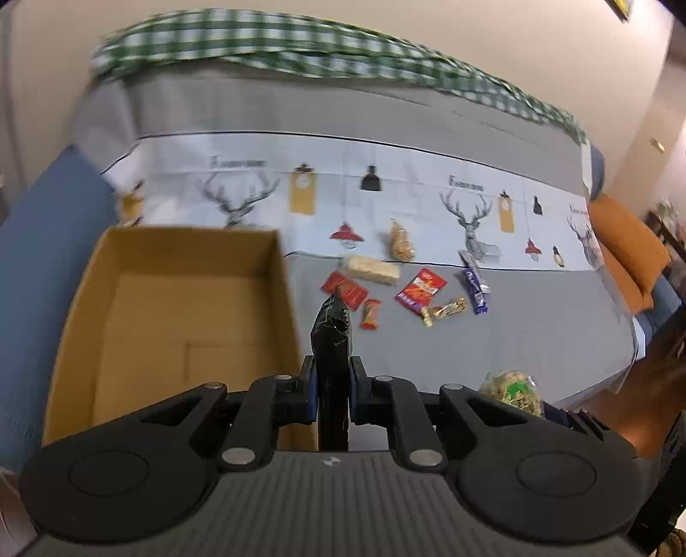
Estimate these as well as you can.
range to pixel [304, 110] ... 62.1cm
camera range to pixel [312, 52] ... 54.7cm
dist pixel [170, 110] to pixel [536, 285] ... 100.1cm
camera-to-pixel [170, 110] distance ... 52.3cm
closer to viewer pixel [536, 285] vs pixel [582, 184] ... pixel [536, 285]
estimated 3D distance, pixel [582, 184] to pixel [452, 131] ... 70.7cm
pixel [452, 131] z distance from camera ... 73.3cm
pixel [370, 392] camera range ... 10.2cm
